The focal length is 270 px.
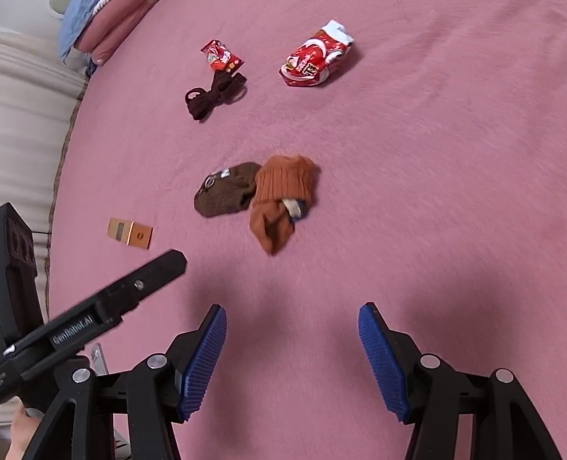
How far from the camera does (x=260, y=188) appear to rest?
0.251m

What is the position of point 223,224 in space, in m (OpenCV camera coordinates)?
(-0.069, -0.007, 0.310)

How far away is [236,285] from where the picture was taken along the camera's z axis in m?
0.287

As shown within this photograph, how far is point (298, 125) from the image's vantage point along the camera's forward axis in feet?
0.899

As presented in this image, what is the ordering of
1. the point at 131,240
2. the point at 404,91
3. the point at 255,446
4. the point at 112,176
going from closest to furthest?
the point at 404,91, the point at 255,446, the point at 131,240, the point at 112,176

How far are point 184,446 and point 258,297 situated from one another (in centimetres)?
30.4

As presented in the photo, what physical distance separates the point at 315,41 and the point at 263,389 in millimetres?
375

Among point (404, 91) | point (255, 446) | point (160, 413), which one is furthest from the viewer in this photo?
point (255, 446)

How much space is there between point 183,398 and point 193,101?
15.28 inches

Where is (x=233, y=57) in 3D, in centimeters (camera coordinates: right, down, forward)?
(-7.5, -25.6, 33.9)

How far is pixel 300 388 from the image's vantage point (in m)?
0.228

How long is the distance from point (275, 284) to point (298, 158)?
4.74 inches

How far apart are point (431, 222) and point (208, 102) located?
325 mm

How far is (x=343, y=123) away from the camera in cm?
24.5

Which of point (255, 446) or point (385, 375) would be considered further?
point (255, 446)

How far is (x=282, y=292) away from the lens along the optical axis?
254 millimetres

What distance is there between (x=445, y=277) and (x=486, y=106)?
0.503ft

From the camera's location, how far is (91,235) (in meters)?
0.583

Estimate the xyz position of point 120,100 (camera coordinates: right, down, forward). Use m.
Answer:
(-0.494, -0.397, 0.650)

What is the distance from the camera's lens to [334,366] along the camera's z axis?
8.42 inches

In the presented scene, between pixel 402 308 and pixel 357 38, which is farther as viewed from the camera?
pixel 357 38

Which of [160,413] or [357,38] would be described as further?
[357,38]

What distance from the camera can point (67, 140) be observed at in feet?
4.650
